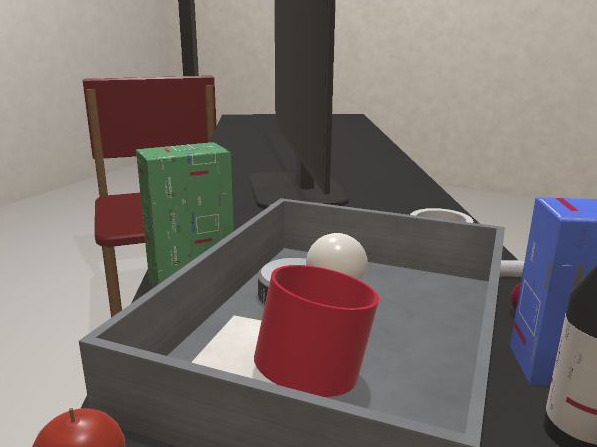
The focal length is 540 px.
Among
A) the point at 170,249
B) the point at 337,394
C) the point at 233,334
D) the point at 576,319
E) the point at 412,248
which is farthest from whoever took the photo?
the point at 412,248

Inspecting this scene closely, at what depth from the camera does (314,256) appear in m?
0.57

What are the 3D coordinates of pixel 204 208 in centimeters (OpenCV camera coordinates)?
(-10.9, -1.7, 62.8)

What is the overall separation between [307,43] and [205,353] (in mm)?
545

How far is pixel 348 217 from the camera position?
732 mm

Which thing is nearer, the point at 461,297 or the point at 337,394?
the point at 337,394

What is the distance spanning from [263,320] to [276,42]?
2.923ft

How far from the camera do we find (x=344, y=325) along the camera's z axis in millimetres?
408

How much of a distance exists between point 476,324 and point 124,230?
46.76 inches

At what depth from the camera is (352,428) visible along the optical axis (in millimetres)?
349

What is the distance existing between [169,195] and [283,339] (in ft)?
0.85

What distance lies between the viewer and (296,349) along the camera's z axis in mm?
413

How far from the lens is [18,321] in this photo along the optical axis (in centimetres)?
195.5

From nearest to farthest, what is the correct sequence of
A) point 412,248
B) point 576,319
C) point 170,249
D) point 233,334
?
point 576,319
point 233,334
point 170,249
point 412,248

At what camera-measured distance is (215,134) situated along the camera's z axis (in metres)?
1.59

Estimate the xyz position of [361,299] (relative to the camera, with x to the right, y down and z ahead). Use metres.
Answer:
(0.055, 0.066, 0.471)

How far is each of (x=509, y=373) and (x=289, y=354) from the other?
0.23 meters

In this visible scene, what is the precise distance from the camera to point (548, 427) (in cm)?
43.4

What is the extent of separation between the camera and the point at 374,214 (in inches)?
28.20

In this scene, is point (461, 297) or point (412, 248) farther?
point (412, 248)

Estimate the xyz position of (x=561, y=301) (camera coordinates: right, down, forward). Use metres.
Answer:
(0.225, 0.067, 0.464)

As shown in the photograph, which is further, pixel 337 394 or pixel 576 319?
pixel 337 394

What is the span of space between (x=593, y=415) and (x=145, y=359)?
1.092ft
